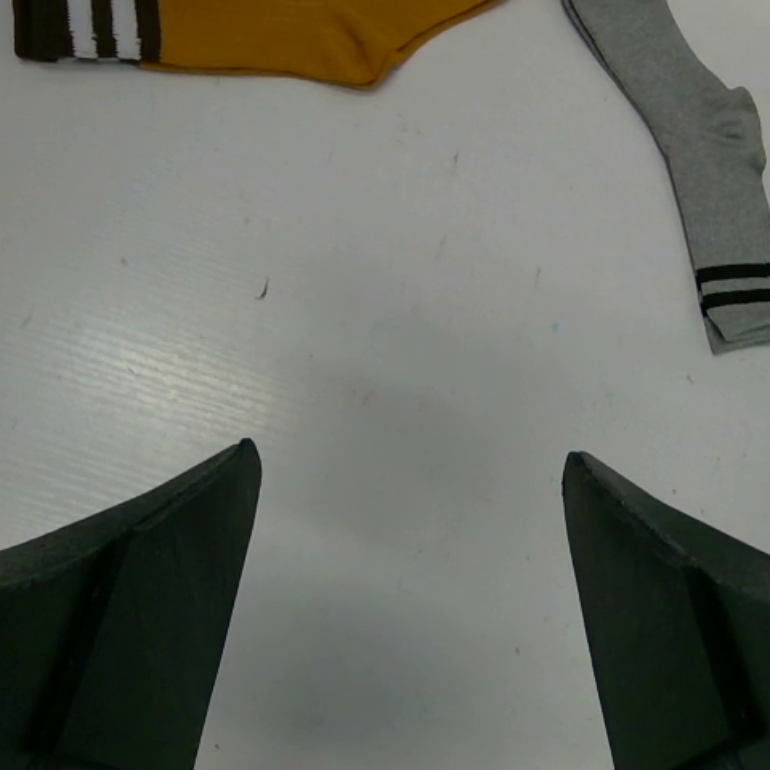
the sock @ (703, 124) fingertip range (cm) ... 41
